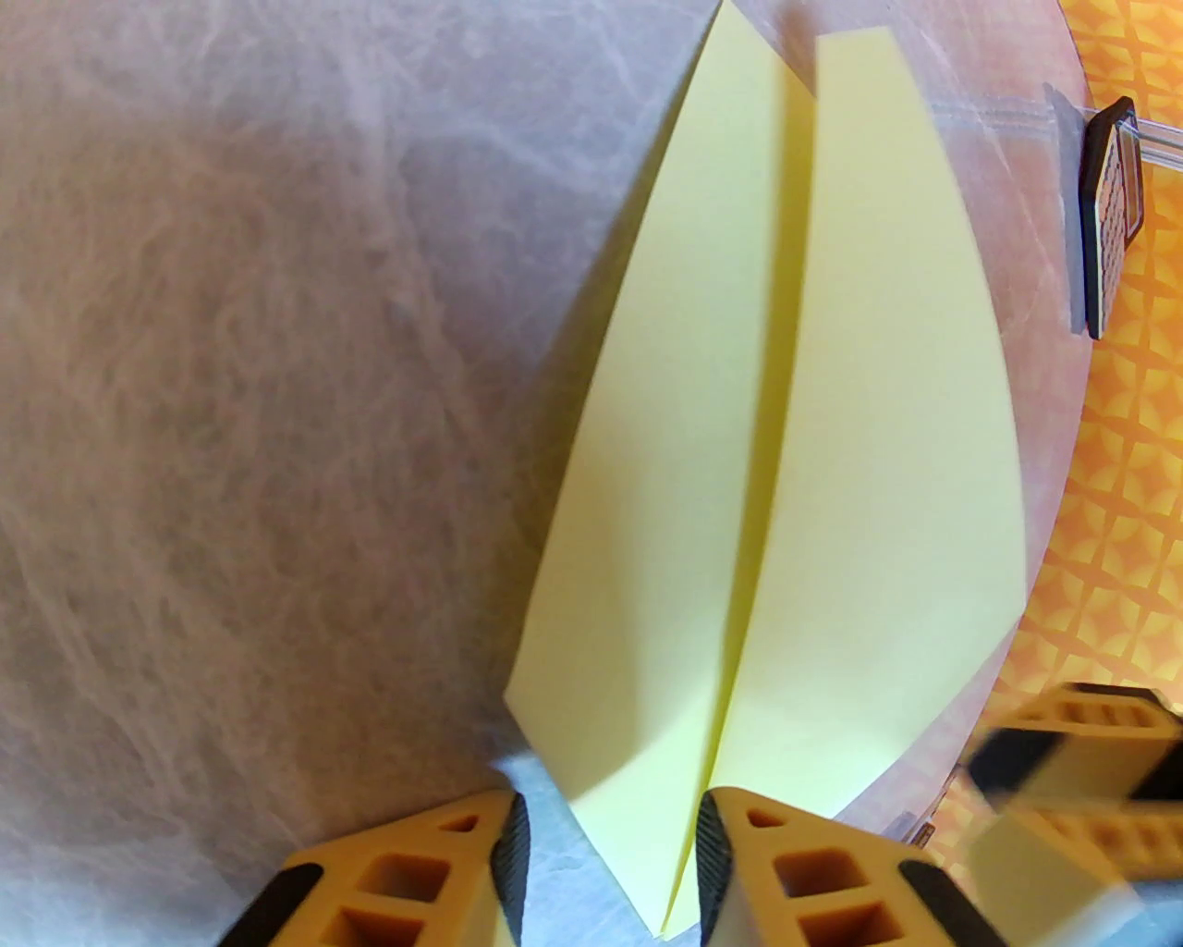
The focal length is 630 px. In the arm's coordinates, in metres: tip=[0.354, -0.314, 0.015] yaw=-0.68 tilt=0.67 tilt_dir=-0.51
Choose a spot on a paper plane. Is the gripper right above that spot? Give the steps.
Paper plane: at (739, 415)
Going straight down, the gripper lands at: (548, 771)
Offset right in the picture ≈ 0.035 m
Offset up in the picture ≈ 0.054 m
Picture right, in the arm's axes = (cos(yaw), sin(yaw)) = (cos(-0.68), sin(-0.68)) = (0.778, -0.629)
Picture up, in the arm's axes = (-sin(yaw), cos(yaw)) = (0.629, 0.778)
Move = offset right × picture right + offset up × picture up = 0.035 × (0.778, -0.629) + 0.054 × (0.629, 0.778) = (0.061, 0.020) m
Goal = tip + move = (0.354, -0.314) + (0.061, 0.020) = (0.415, -0.294) m
Length of the move = √(0.061² + 0.020²) = 0.064 m
Lined up (within 0.02 m)? 0.064 ≥ 0.02, so no
